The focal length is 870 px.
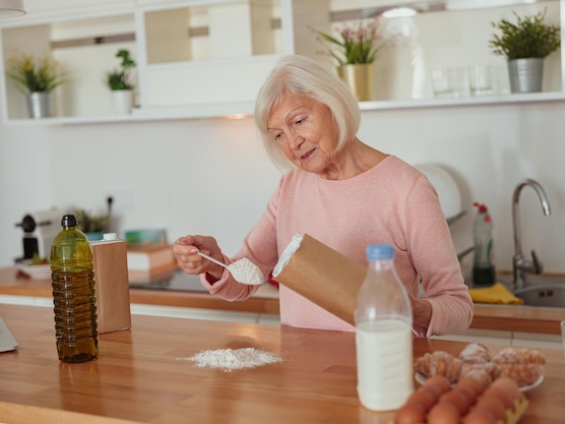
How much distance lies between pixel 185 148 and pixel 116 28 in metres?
0.62

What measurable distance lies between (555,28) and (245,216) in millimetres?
1468

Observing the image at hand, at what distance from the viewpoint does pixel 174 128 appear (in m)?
3.82

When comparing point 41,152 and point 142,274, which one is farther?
point 41,152

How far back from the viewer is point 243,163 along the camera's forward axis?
3693mm

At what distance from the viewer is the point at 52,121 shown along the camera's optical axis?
12.4 ft

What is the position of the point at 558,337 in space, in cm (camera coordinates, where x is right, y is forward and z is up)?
(82, 258, -37)

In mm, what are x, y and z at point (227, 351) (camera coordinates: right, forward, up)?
(-116, 1817, -292)

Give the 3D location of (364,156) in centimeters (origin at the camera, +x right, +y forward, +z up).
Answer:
(20, 213, 14)

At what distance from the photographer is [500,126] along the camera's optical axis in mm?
3186

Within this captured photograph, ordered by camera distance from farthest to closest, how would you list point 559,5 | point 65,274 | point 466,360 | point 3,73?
point 3,73 > point 559,5 > point 65,274 > point 466,360

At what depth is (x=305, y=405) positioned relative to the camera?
148cm

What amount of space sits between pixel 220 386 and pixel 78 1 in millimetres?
2336

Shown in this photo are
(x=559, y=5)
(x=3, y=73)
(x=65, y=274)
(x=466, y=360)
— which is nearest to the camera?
(x=466, y=360)

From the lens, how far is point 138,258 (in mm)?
3568

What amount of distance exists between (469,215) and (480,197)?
0.08 m

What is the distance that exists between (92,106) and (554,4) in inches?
80.9

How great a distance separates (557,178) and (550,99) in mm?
377

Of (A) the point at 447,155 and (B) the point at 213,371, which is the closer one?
(B) the point at 213,371

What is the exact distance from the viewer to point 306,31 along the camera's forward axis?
3246mm

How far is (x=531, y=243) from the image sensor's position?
3189 millimetres

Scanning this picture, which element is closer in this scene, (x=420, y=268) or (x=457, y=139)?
(x=420, y=268)

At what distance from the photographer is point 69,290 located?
72.5 inches
